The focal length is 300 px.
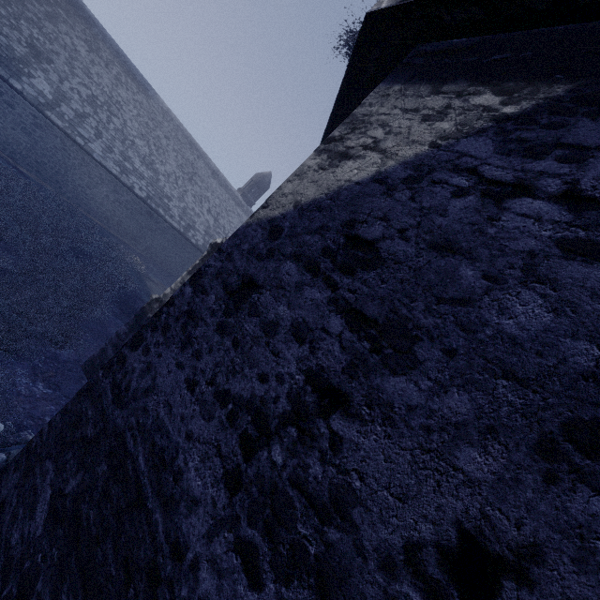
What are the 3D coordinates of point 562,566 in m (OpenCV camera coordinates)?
(0.95, 0.96, 1.08)

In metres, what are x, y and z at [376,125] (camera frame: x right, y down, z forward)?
(0.78, -1.80, 3.08)

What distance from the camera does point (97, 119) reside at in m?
17.6

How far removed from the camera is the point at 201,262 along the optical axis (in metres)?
6.68

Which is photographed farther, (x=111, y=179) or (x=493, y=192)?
(x=111, y=179)

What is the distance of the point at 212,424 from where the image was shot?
7.05 ft

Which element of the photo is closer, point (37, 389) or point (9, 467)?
point (9, 467)

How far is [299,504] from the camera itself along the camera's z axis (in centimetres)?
161

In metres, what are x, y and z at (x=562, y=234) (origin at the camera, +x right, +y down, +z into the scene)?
(1.45, -0.36, 1.67)

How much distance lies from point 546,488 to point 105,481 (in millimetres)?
2853

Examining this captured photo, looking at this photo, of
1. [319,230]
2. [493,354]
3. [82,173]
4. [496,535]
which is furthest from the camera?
[82,173]

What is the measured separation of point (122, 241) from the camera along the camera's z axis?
19266 millimetres

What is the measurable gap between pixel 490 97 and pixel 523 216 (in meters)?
1.37

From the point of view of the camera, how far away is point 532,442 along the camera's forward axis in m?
1.29

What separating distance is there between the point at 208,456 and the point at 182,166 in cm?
2562

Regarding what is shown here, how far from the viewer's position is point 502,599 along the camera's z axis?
1.11 m

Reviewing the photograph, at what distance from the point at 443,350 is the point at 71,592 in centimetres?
289

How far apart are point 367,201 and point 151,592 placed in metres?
3.05

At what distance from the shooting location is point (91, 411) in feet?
9.59

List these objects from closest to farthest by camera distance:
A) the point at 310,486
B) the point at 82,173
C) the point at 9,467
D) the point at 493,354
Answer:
1. the point at 493,354
2. the point at 310,486
3. the point at 9,467
4. the point at 82,173

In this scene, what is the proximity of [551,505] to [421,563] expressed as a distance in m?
0.57

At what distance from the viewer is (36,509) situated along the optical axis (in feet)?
8.47

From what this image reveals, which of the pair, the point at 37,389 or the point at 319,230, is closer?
the point at 319,230
